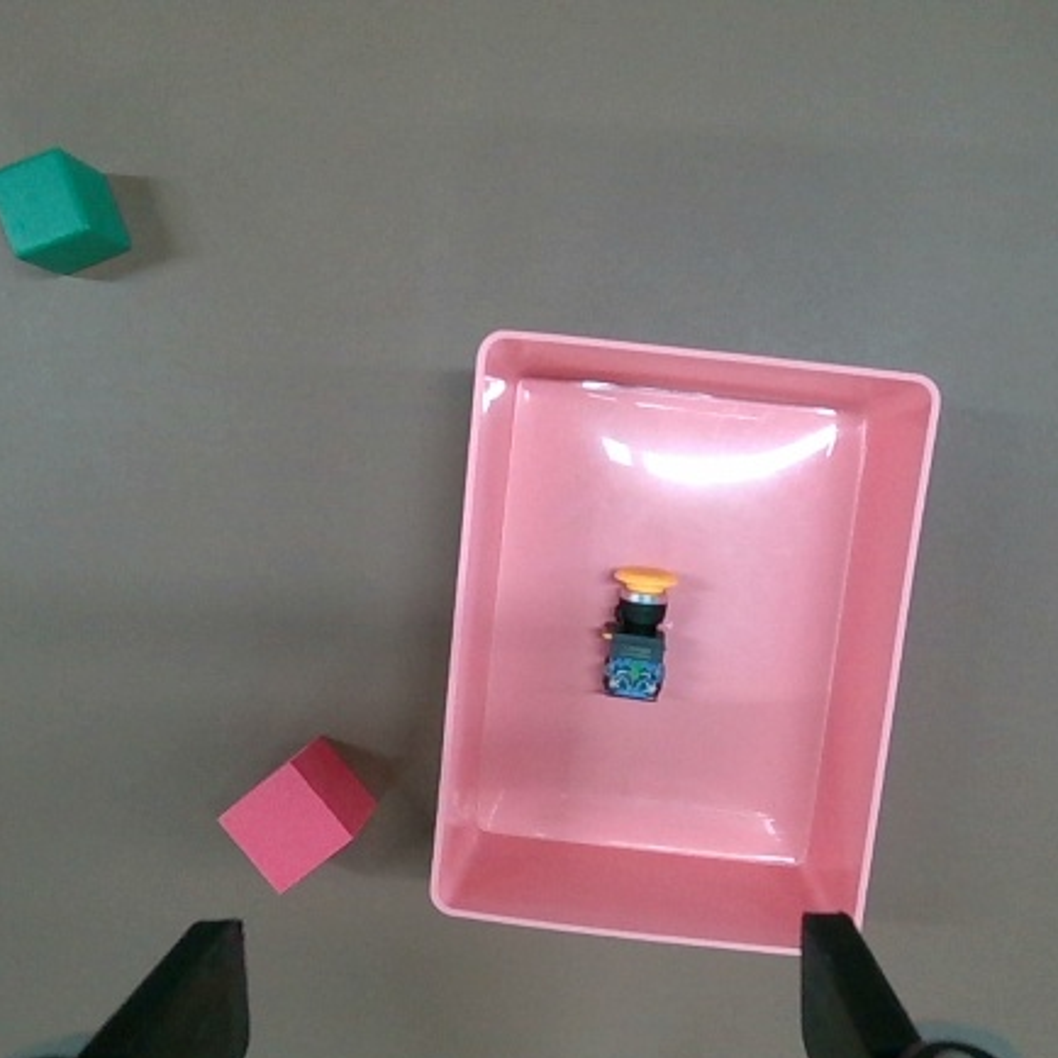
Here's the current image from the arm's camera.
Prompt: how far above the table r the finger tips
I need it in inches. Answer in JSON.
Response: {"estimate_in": 17.3}

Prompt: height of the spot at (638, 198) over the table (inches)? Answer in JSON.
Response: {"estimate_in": 0.0}

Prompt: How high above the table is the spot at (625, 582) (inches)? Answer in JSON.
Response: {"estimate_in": 1.1}

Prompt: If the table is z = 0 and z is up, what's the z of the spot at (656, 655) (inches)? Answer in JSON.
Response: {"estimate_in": 1.3}

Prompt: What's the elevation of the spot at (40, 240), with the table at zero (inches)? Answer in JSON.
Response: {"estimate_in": 1.9}

